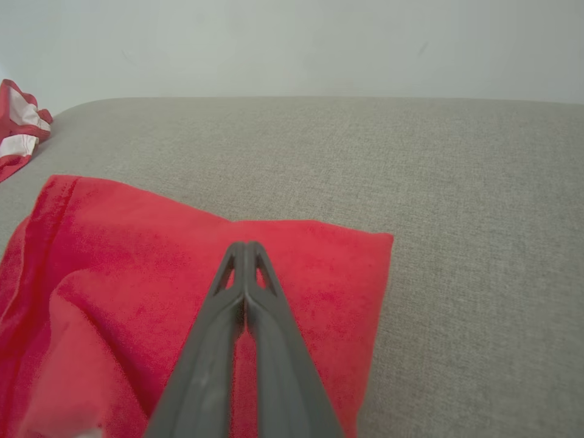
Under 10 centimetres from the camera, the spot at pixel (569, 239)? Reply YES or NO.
NO

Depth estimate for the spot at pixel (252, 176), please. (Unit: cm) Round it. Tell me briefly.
The spot at pixel (252, 176) sits 23 centimetres from the camera.

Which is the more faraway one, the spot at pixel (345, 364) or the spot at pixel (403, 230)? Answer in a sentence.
Ranking the spot at pixel (345, 364) and the spot at pixel (403, 230) by depth, the farther comes out as the spot at pixel (403, 230).

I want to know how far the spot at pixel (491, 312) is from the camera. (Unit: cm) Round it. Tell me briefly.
The spot at pixel (491, 312) sits 14 centimetres from the camera.

